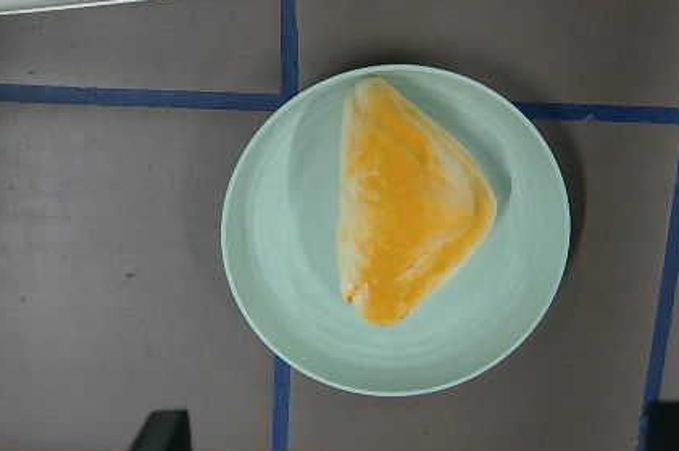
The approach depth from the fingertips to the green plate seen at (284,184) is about 28 cm.
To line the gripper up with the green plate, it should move 6 cm left and 1 cm up.
